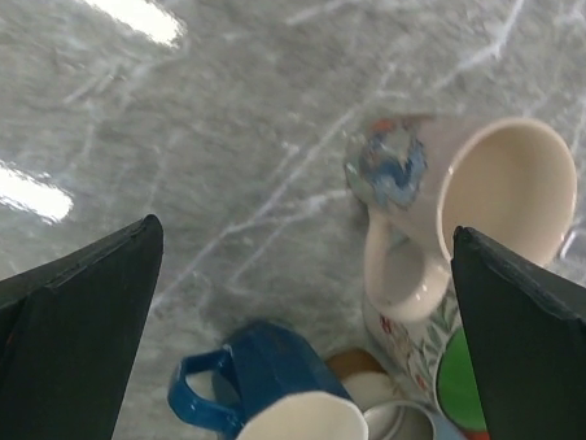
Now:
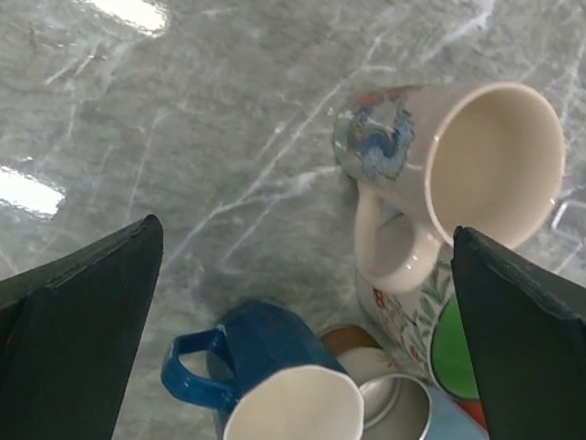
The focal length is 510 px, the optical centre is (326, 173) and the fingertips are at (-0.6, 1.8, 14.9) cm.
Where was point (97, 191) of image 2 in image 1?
[111, 208]
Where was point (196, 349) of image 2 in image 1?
[202, 369]
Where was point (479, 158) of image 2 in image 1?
[490, 190]
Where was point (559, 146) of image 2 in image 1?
[571, 181]
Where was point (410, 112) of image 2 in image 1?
[424, 143]
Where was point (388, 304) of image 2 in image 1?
[395, 330]
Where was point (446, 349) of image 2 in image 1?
[452, 377]
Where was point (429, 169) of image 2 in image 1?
[442, 201]
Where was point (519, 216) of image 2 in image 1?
[529, 250]
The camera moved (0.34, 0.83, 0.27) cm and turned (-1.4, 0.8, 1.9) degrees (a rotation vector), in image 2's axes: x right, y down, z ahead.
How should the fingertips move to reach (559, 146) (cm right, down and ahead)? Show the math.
Same point in image 1: (571, 181)
Lens distortion: small
With the camera's turn undone = (571, 181) rotated by (1.4, -0.8, -1.9) degrees = (562, 161)
Disparity in y = 161 - 146 = 15 px
Pixels from centre = 161 - 173 = -12 px
Depth = (focal length * move down - pixels from centre * move ahead) / disparity = (510 * 0.83 - (-12) * 0.27) / 15 = (423.3 - (-3.24)) / 15 = 426.54 / 15 = 28.4 cm
Right of the camera = (x - centre x) * depth / focal length = (559 - 326) * 28.4 / 510 = 13.0 cm
Down from the camera = (y - centre y) * depth / focal length = (146 - 173) * 28.4 / 510 = -1.5 cm
Offset = (right, down, depth) - fingertips = (13.0, -1.5, 28.4) - (-0.6, 1.8, 14.9) = (13.6, -3.3, 13.5) cm
Is that point where the fingertips would close? no
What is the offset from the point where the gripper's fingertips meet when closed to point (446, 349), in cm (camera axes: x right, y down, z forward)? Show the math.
Same point in image 1: (452, 377)
Lens distortion: small
With the camera's turn undone = (452, 377) rotated by (1.4, -0.8, -1.9) degrees = (450, 358)
Disparity in y = 358 - 349 = 9 px, too small to triangulate
Estimated depth ~ 31.5 cm
Right of the camera ~ 7.5 cm
Down from the camera ~ 11.0 cm
Offset = (right, down, depth) - fingertips = (7.5, 11.0, 31.5) - (-0.6, 1.8, 14.9) = (8.1, 9.2, 16.6) cm
Is that point where the fingertips would close? no
